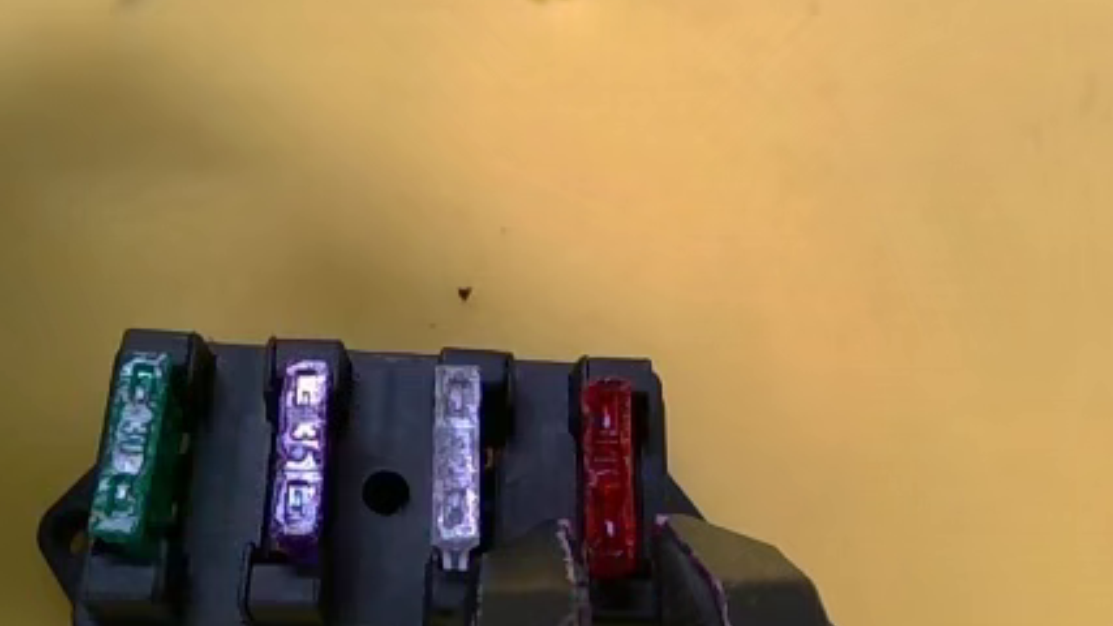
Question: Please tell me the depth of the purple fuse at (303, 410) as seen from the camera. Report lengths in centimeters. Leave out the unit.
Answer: 11.0

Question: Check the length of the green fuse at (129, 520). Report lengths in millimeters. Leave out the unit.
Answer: 22

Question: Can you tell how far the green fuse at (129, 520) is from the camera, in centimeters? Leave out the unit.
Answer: 10.3

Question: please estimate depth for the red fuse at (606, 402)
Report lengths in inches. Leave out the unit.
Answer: 4.6

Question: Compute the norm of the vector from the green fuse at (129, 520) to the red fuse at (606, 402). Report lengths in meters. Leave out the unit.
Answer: 0.052

